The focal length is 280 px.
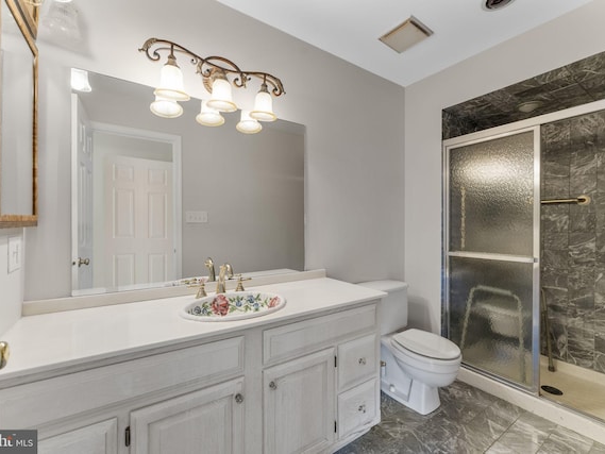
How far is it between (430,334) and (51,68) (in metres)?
2.49

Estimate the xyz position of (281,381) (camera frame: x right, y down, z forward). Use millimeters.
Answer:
(-88, 644, 1186)

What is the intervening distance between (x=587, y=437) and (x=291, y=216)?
2.08 meters

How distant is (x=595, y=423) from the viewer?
1.55 m

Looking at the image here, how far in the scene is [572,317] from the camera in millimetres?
2263

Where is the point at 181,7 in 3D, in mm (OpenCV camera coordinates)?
(-626, -1133, 1474)

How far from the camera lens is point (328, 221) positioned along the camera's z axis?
201cm

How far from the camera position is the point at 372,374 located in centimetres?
152

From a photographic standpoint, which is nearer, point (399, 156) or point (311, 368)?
point (311, 368)

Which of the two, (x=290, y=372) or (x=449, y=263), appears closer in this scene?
(x=290, y=372)

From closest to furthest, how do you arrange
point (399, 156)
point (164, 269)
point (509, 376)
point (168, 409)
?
point (168, 409) < point (164, 269) < point (509, 376) < point (399, 156)

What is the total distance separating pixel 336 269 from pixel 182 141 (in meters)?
1.28

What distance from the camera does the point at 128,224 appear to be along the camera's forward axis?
138 cm

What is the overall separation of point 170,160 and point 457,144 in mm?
2013

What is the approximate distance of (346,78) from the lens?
6.92 ft

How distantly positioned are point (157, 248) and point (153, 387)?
719mm

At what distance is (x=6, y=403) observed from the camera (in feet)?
2.41

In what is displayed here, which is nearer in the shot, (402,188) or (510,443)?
(510,443)

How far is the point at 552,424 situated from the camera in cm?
166

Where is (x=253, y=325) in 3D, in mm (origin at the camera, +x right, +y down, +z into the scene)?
(-186, 378, 1086)

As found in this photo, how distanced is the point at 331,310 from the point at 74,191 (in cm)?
126

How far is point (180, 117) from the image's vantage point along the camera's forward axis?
1.50 metres

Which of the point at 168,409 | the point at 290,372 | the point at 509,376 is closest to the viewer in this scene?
the point at 168,409
